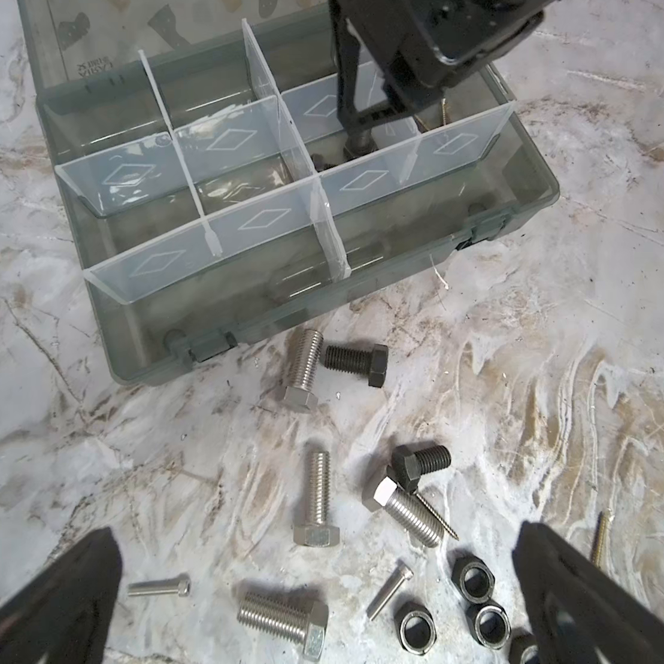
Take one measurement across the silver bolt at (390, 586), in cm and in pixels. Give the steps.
Real span ≈ 3.5 cm
Edges: (367, 612), (408, 567)
Span in the image = sqrt((408 - 367)^2 + (612 - 567)^2) = 61 px
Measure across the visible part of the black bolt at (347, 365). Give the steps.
Real span ≈ 4.1 cm
Edges: (324, 365), (387, 365)
Span in the image = 387 - 324 = 63 px
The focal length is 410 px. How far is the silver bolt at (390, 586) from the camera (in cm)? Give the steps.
Depth = focal length * real span / span in the image = 410 * 3.5 / 61 = 23.5 cm
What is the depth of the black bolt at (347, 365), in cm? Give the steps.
Depth = focal length * real span / span in the image = 410 * 4.1 / 63 = 26.7 cm
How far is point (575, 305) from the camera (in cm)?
29.5
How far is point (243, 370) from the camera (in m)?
0.275
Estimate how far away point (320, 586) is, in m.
0.243
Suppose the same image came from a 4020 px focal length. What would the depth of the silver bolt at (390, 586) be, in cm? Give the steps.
Depth = focal length * real span / span in the image = 4020 * 3.5 / 61 = 230.7 cm
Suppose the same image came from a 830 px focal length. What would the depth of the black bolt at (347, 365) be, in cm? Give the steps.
Depth = focal length * real span / span in the image = 830 * 4.1 / 63 = 54.0 cm
